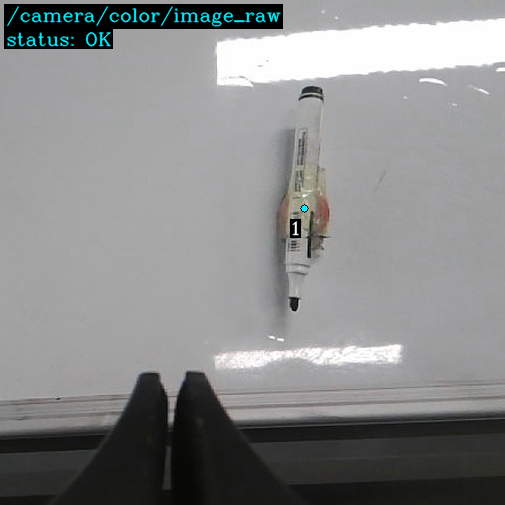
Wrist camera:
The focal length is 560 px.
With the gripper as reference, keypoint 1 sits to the right.
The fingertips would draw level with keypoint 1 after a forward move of 22.3 cm.
